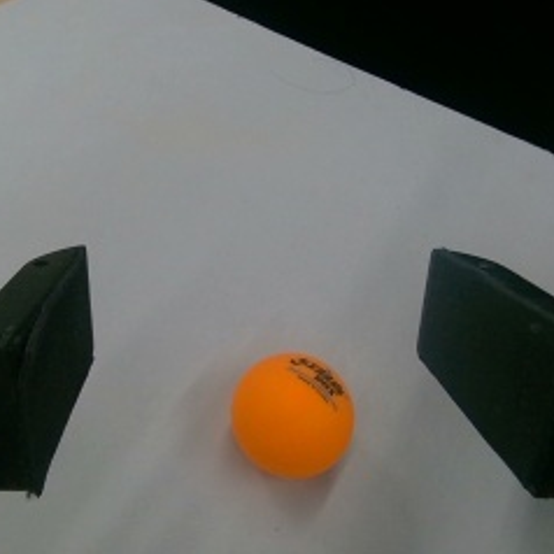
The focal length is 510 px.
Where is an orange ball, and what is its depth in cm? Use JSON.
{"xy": [292, 401], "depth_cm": 15.1}
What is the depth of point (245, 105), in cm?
29.6
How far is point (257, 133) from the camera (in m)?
0.282
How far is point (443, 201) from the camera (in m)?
0.266
